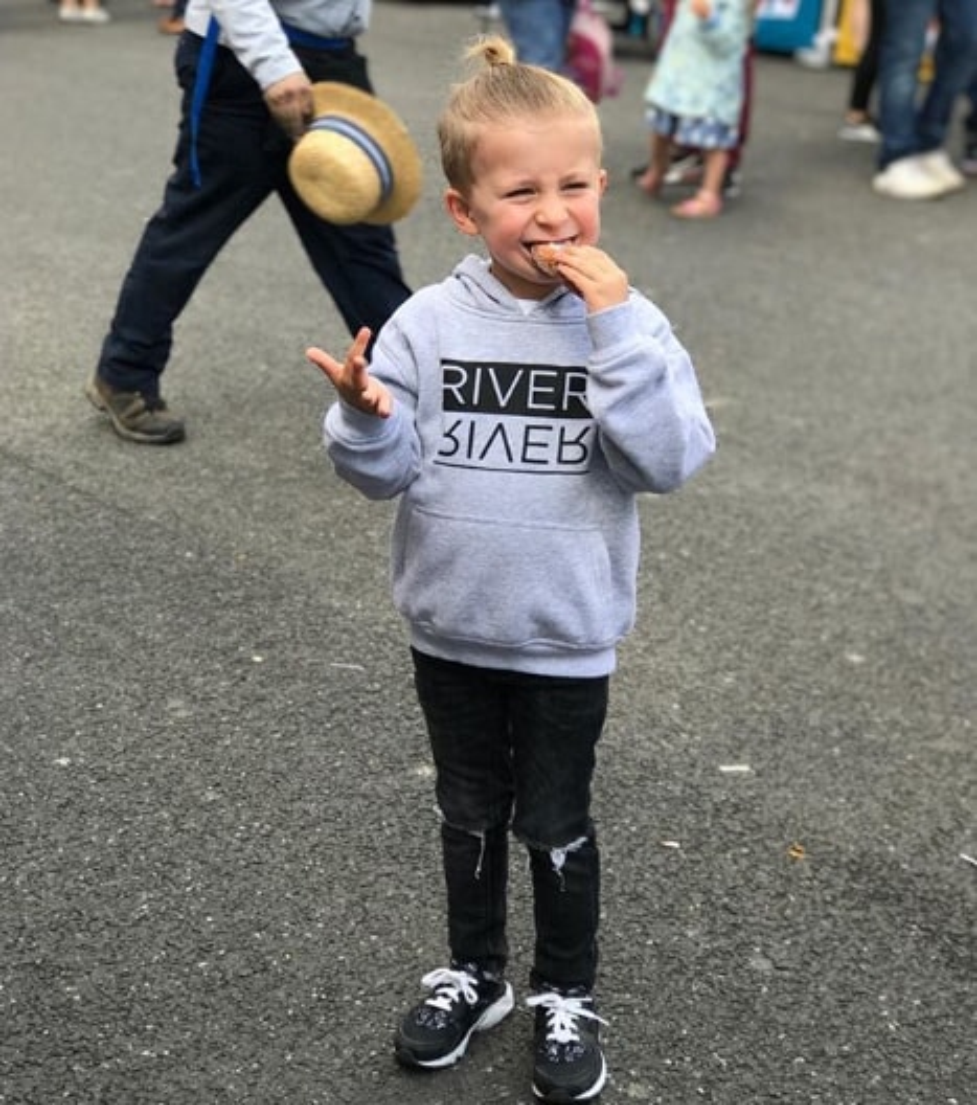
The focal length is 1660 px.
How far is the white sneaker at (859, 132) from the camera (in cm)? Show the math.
Edge pixels: (838, 132), (879, 132)
True size across the view ~ 24.7 cm
Apparent size = 879 - 838 = 41 px
Distance from the camera = focal length * true size / apparent size = 1660 * 24.7 / 41 = 1000.0 cm
